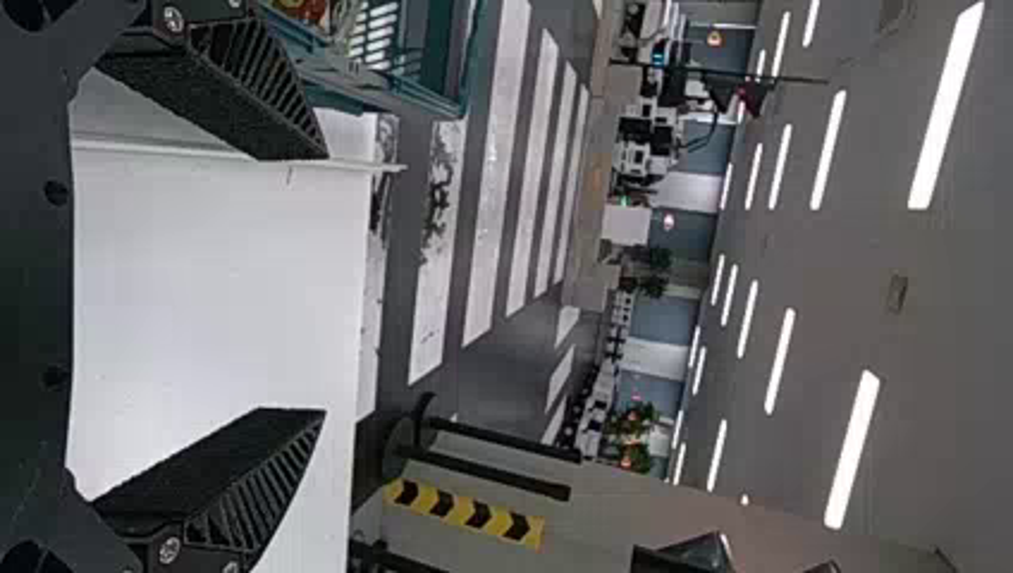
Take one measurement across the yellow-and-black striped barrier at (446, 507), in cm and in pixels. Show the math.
Real size ≈ 79.2 cm
Edge pixels: (385, 489), (541, 535)
Size in pixels = √((541 − 385)² + (535 − 489)²) = 163 px
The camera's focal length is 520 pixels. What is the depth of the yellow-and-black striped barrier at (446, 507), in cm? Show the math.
Distance = focal length × real size / size in pixels = 520 × 79.2 / 163 = 252.7 cm
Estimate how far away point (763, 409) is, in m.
6.299
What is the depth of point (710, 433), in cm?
913.9
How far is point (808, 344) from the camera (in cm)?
512.4
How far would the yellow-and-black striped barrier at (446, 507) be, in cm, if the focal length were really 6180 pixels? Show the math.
Distance = focal length × real size / size in pixels = 6180 × 79.2 / 163 = 3002.8 cm
